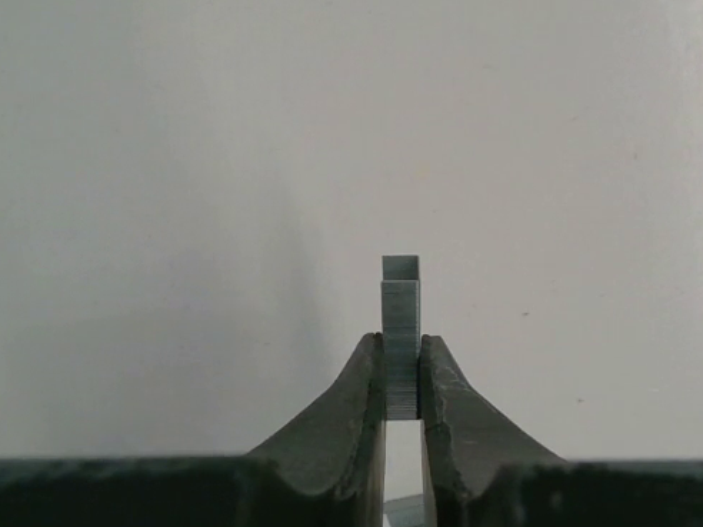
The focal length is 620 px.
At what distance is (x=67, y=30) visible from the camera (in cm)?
22.7

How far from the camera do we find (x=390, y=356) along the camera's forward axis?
12.5 cm

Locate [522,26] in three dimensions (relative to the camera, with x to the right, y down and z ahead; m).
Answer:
(0.055, -0.076, 0.196)

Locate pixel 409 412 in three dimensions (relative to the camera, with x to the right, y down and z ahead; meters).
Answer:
(0.012, 0.031, 0.128)

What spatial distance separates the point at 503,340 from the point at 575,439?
0.148ft

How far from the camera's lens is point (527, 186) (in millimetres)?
204

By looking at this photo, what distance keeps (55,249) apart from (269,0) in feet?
0.401

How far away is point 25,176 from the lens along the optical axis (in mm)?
241

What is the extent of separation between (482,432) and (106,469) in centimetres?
6.0

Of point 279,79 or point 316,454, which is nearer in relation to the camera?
point 316,454

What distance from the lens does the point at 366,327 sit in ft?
0.734

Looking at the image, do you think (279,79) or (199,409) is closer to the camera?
(279,79)

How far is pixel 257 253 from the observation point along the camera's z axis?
22.7 cm

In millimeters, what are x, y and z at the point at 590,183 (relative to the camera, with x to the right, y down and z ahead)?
(80, -27, 199)

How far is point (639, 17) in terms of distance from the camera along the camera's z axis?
0.616 ft

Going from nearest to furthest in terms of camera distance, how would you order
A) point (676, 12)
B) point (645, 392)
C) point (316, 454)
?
point (316, 454)
point (676, 12)
point (645, 392)

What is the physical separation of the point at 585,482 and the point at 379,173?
187 millimetres

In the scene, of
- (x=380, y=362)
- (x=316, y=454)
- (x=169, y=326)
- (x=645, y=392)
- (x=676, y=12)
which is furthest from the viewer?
(x=169, y=326)

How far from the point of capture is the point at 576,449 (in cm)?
21.5

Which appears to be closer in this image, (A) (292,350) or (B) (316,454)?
(B) (316,454)

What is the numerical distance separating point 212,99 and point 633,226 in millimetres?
151

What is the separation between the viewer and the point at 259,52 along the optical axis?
8.45 inches

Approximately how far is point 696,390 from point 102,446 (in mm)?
228
